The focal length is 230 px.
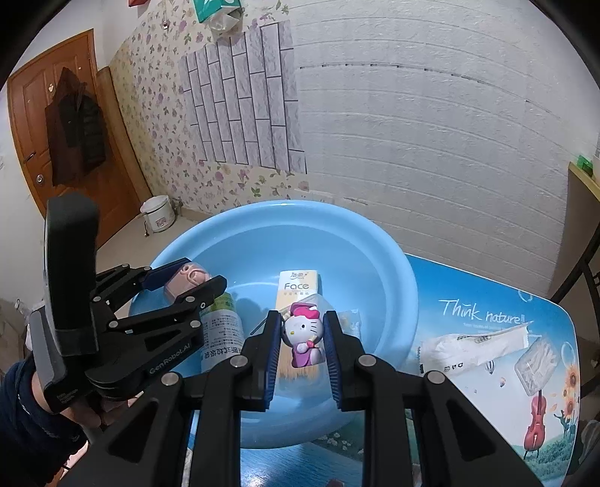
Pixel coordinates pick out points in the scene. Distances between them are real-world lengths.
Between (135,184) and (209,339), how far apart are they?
2118 millimetres

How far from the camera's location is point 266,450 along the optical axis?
15.2 cm

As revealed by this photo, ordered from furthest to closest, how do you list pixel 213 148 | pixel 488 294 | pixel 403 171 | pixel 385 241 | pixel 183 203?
pixel 183 203 → pixel 213 148 → pixel 403 171 → pixel 488 294 → pixel 385 241

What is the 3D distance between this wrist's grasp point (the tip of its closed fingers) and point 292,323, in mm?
16

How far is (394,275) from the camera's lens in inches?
7.15

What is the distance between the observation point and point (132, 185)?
63.80 inches

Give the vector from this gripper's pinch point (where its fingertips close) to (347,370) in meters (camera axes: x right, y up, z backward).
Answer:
(0.016, -0.006, 0.052)

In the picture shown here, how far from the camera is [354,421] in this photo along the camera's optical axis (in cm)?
16.8

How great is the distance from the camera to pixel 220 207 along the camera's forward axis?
4.214ft

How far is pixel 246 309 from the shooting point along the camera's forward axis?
0.27 m

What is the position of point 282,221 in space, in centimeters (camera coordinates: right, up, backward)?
(-2.3, 4.3, -27.8)

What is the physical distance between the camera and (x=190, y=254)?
244mm

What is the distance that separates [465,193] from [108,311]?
31.74 inches

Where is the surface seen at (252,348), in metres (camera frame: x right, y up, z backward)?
(-0.021, -0.039, -0.091)

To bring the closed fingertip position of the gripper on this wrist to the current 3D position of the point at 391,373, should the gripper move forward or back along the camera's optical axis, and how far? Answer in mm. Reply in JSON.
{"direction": "back", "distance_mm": 60}

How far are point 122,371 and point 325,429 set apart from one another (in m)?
0.11

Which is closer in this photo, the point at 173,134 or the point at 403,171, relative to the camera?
the point at 403,171

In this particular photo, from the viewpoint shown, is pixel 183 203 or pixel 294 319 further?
pixel 183 203

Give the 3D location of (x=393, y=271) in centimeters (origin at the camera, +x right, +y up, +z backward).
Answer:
(7.9, -1.2, -18.4)

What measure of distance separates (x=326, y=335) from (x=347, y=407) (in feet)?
0.14

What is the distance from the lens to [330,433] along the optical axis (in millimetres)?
162

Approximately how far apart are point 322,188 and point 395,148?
32.7 centimetres

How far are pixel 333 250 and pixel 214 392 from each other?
21.7 centimetres

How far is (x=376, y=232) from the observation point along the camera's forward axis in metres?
0.22

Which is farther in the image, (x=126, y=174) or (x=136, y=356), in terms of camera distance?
(x=126, y=174)

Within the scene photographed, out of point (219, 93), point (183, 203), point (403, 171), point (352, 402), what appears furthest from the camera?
point (183, 203)

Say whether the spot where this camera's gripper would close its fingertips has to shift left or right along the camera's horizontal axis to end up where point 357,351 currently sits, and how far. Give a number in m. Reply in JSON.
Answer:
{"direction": "right", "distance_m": 0.022}
